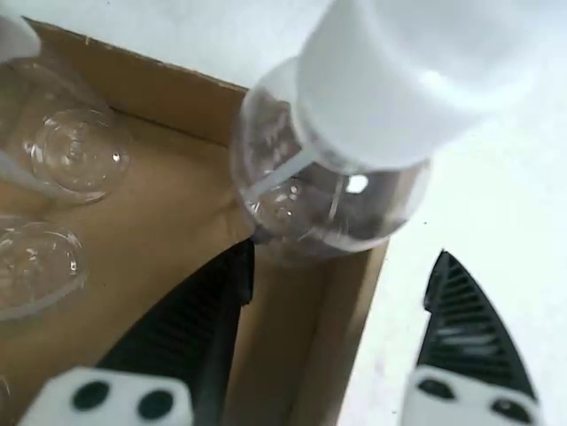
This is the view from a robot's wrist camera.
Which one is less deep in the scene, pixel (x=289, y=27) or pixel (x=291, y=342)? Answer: Pixel (x=291, y=342).
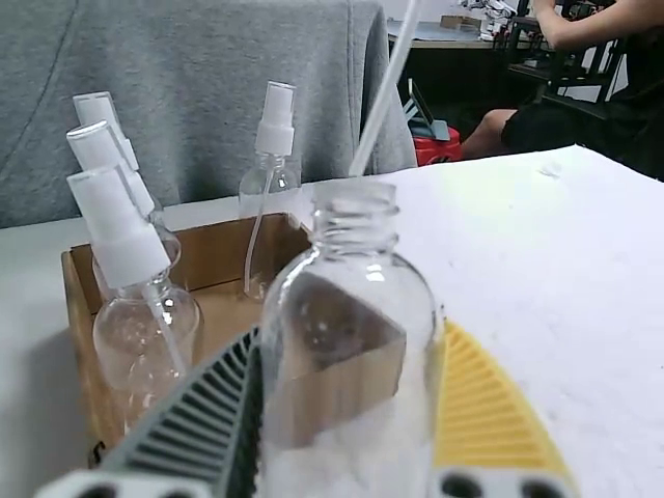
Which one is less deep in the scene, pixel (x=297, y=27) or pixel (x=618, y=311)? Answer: Pixel (x=618, y=311).
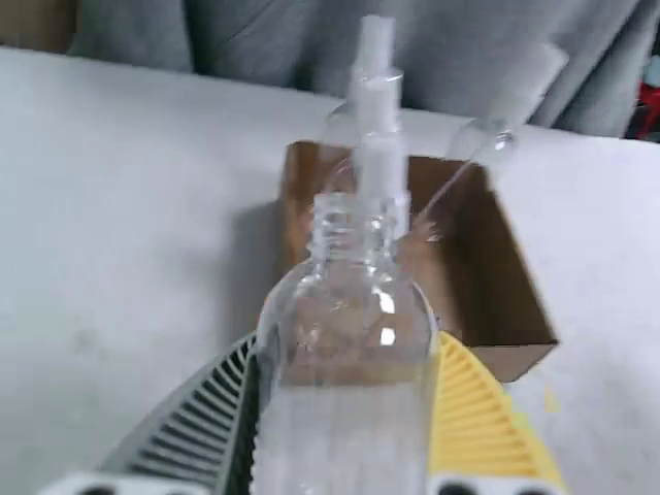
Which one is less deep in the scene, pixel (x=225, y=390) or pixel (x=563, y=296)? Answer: Pixel (x=225, y=390).
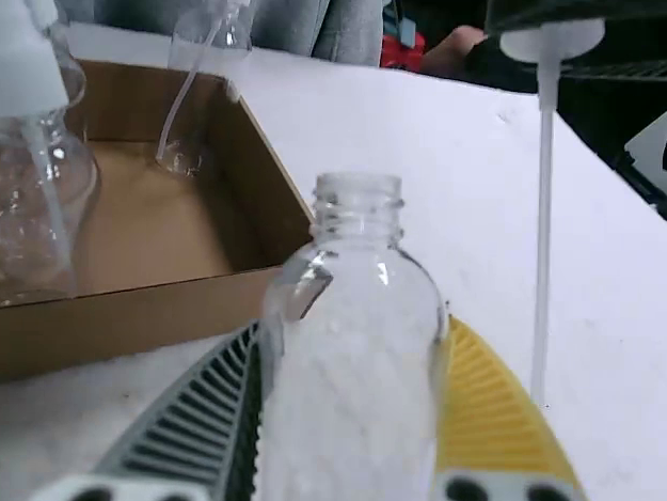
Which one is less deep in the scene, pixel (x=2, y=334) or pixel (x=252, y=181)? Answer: Pixel (x=2, y=334).
